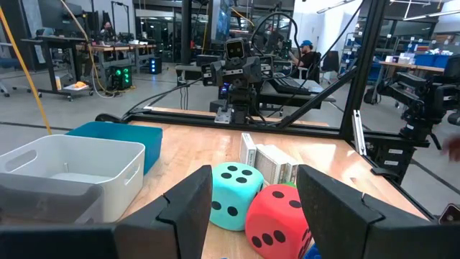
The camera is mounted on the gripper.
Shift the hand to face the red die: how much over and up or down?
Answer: Needs 48 mm to the right and 165 mm down to point at the red die.
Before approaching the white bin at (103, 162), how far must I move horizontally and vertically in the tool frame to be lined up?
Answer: In the gripper's frame, pointing the fingers straight at the white bin at (103, 162) calls for a shift of 263 mm to the left and 155 mm down.
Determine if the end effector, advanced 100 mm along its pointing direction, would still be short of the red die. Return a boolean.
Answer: True
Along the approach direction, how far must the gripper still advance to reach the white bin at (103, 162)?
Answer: Looks like 307 mm.
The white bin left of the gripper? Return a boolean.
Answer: True
